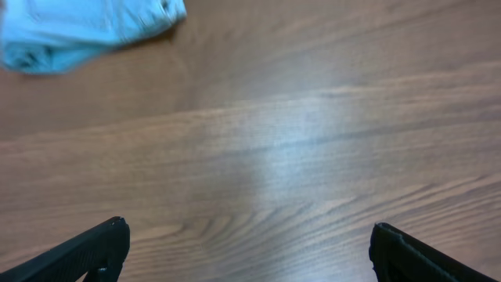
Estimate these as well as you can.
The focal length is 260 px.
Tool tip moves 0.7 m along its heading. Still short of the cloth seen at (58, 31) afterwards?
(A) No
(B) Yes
A
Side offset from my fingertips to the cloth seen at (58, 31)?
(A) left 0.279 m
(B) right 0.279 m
A
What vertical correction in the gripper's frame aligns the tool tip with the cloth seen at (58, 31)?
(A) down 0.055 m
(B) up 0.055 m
B
